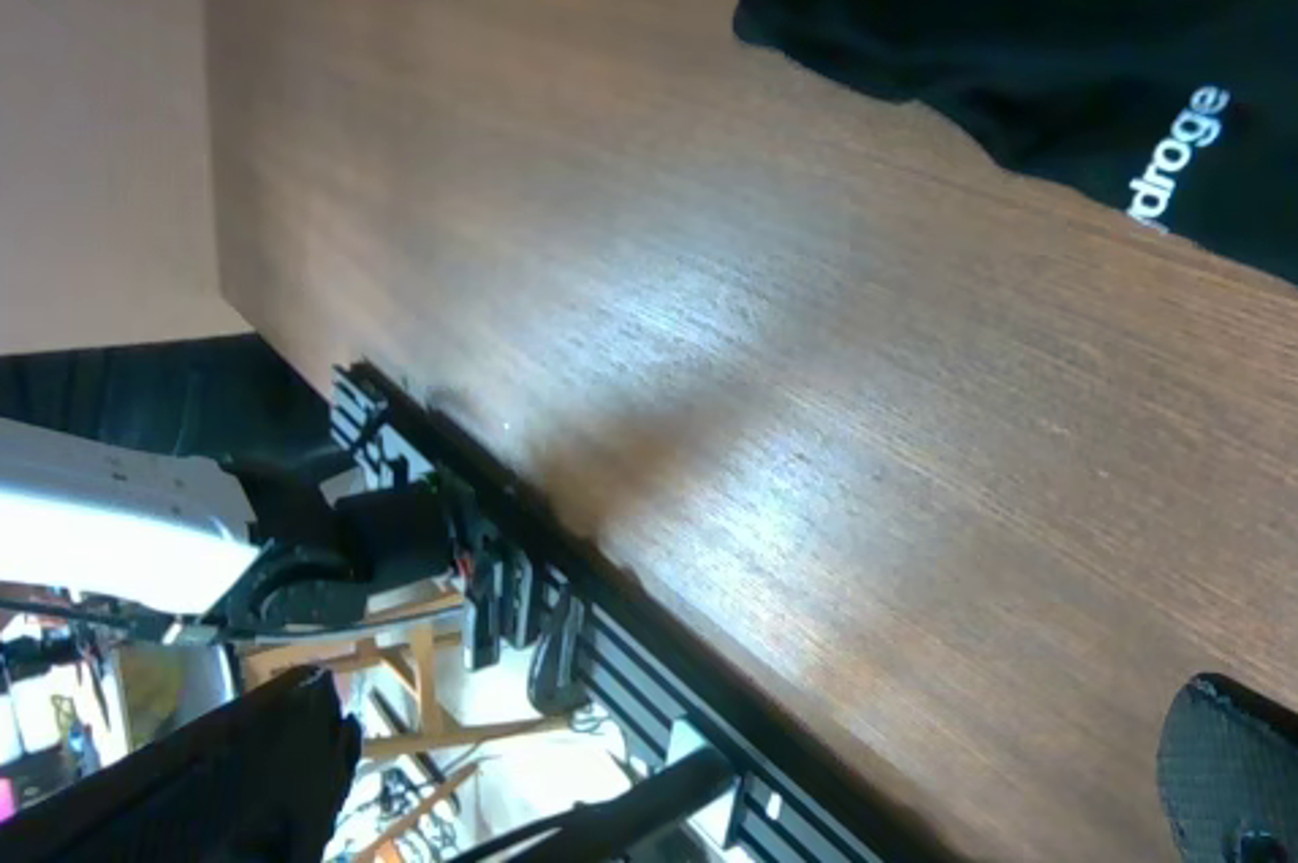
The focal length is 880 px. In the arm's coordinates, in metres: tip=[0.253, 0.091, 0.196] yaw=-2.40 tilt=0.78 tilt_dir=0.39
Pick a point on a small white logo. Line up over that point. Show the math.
Small white logo: pixel (1201, 120)
Spot straight below the gripper: (1272, 421)
Offset right in the image ≈ -0.021 m
Offset up in the image ≈ 0.081 m
Image right, in the arm's axes = (cos(yaw), sin(yaw)) = (cos(-2.40), sin(-2.40)) = (-0.737, -0.675)
Image up, in the arm's axes = (-sin(yaw), cos(yaw)) = (0.675, -0.737)
Move = offset right × image right + offset up × image up = -0.021 × (-0.737, -0.675) + 0.081 × (0.675, -0.737) = (0.070, -0.046) m
Goal = tip + move = (0.253, 0.091) + (0.070, -0.046) = (0.323, 0.045) m
Length of the move = √(0.070² + (-0.046)²) = 0.084 m
Lined up already (within 0.02 m)? 0.084 ≥ 0.02, so no
